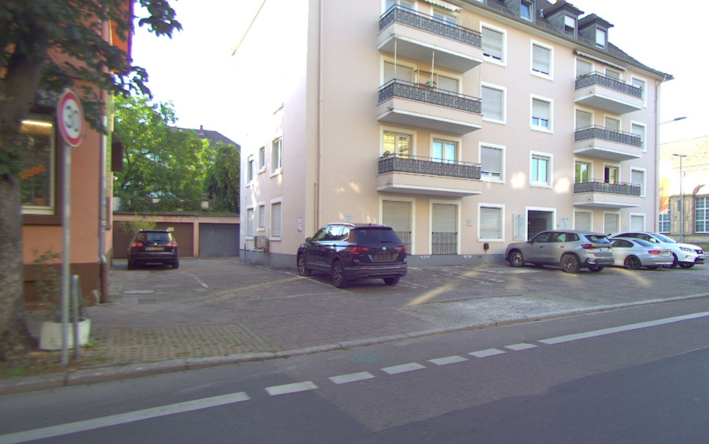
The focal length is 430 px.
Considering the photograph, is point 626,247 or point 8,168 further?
point 626,247

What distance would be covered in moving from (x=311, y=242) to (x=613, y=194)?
17.9 metres

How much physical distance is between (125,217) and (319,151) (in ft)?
48.7

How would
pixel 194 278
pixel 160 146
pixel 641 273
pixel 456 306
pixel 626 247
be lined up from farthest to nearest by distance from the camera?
pixel 160 146 → pixel 626 247 → pixel 641 273 → pixel 194 278 → pixel 456 306

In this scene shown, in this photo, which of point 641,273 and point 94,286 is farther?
point 641,273

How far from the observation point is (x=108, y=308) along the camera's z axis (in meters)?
7.80

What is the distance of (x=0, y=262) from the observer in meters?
5.04

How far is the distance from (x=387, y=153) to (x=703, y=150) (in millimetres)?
55806

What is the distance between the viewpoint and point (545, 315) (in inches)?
321

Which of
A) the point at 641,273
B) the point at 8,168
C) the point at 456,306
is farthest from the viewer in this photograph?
the point at 641,273

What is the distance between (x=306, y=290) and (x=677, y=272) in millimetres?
14770

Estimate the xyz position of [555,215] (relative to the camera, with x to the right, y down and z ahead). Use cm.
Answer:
(1051, -35, 2172)

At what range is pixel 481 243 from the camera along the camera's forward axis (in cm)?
1942

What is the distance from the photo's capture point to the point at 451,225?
18619mm

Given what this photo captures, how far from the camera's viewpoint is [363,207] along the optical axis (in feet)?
54.2

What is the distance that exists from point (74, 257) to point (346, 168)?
9.65m

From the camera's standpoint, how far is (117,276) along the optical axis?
12212 millimetres

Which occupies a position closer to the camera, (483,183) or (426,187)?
(426,187)

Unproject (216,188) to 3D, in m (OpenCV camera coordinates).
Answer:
(-10.14, -2.38, 32.44)

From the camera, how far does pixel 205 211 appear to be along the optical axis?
87.9 ft

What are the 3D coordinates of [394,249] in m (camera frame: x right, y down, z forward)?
(1.05, 0.68, 11.01)

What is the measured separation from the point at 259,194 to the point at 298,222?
5.42 meters

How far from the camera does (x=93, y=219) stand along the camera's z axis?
863 centimetres
